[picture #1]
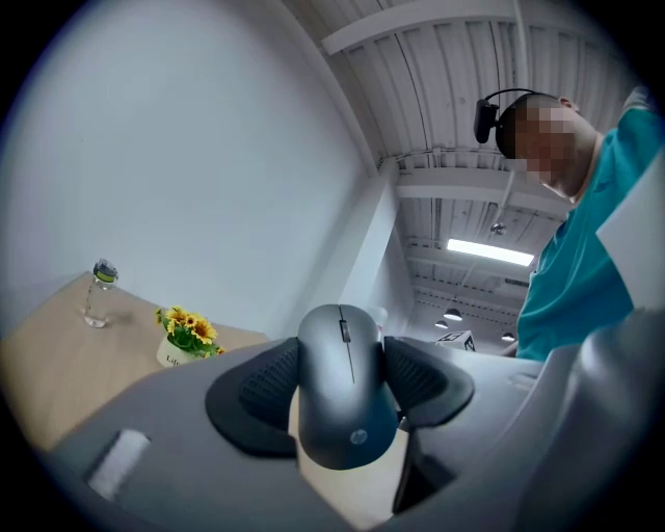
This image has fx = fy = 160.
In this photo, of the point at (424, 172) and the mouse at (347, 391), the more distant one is the point at (424, 172).
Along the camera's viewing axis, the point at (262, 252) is 86.9 centimetres out.
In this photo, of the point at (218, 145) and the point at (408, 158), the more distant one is the point at (408, 158).
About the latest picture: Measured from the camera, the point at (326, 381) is 7.3 centimetres away.
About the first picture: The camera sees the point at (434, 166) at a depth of 152.0 centimetres.
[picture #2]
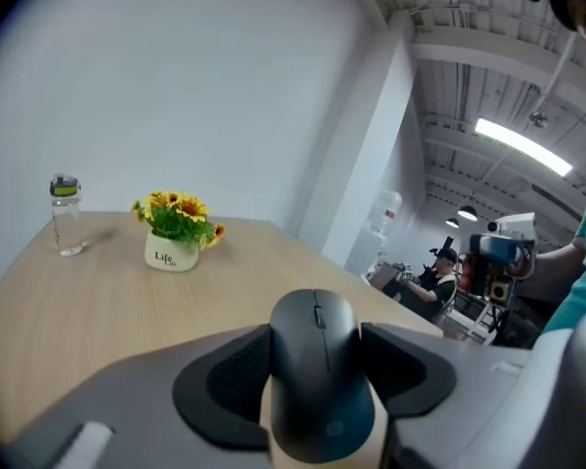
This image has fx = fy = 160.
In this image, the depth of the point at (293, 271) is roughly 51.2 centimetres.
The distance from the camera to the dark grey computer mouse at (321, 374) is 8.0 centimetres.
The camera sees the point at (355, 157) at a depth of 97.2 centimetres.
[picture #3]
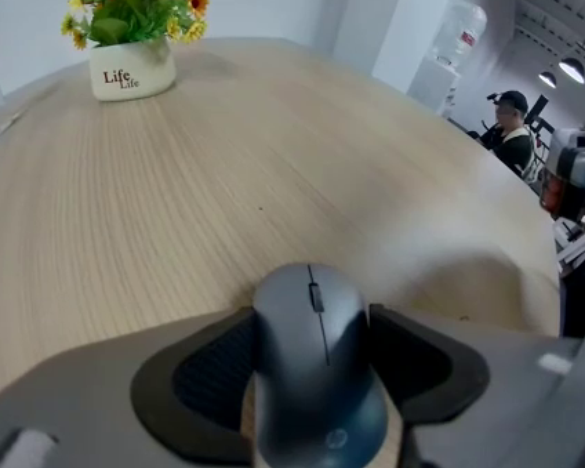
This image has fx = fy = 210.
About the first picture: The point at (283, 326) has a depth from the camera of 108.2 centimetres.
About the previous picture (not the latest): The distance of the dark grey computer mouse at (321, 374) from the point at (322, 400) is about 1.7 centimetres.
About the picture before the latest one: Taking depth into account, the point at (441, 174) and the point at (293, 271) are 466.5 centimetres apart.
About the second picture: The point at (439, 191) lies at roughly 369.8 centimetres from the camera.
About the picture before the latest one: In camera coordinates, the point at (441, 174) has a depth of 304.1 centimetres.
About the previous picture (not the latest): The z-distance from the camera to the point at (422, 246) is 398.1 centimetres.
